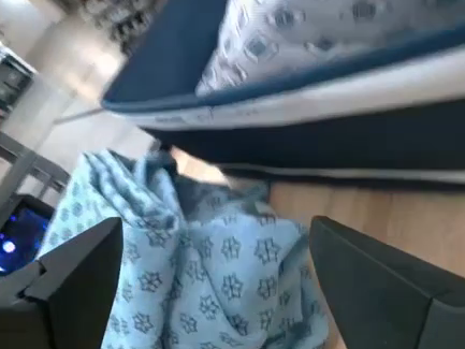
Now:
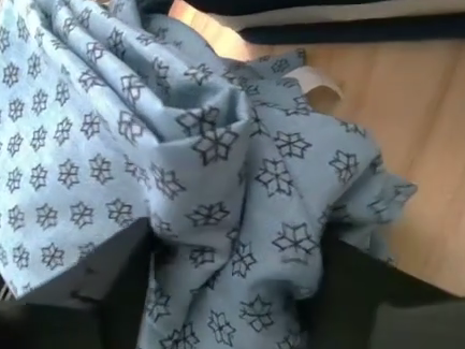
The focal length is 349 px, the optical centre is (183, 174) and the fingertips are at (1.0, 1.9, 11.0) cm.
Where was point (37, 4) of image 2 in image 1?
[94, 170]
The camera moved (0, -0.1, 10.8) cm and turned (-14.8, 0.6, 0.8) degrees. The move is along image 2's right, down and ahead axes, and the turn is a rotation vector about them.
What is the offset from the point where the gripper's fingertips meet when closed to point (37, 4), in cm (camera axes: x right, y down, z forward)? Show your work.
Same point in image 1: (94, 170)
Lens distortion: small
Corrected for the turn = (94, 170) rotated by (14.8, -0.6, -0.8) degrees = (86, 79)
Disparity in y = 79 - 4 = 75 px
Pixels from centre = 79 - 174 = -95 px
Depth = (focal length · move down - pixels from centre · move ahead) / disparity = (349 · (-0.1) - (-95) · 10.8) / 75 = (-34.9 - (-1026)) / 75 = 991.1 / 75 = 13.2 cm
Right of the camera = (x - centre x) · depth / focal length = (37 - 183) · 13.2 / 349 = -5.5 cm
Down from the camera = (y - centre y) · depth / focal length = (4 - 174) · 13.2 / 349 = -6.4 cm
From the fingertips = (right, down, depth) - fingertips = (-5.5, -6.4, 13.2) - (1.0, 1.9, 11.0) = (-6.5, -8.3, 2.2) cm
Would the fingertips close on that exact spot? no
